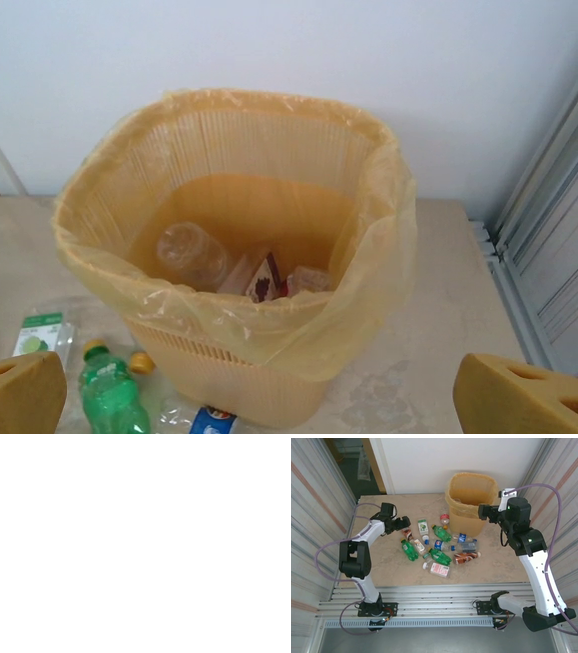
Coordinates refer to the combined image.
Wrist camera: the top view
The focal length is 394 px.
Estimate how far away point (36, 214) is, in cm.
73.7
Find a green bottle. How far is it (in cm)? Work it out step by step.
Position in the image: (114, 406)
Edges: (83, 407), (137, 394)
Apparent span = √((137 − 83)² + (407 − 394)²) = 56 px
Real span ≈ 6.3 cm
Depth = focal length × real span ÷ apparent span = 394 × 6.3 ÷ 56 = 44.3 cm
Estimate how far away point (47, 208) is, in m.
0.75
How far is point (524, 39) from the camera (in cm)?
51.3
